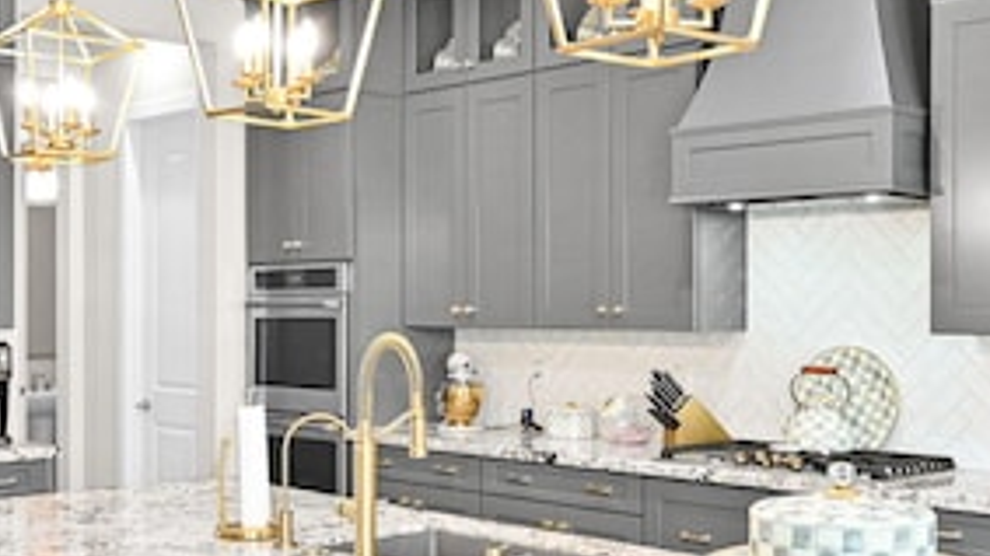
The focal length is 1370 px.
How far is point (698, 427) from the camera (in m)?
4.86
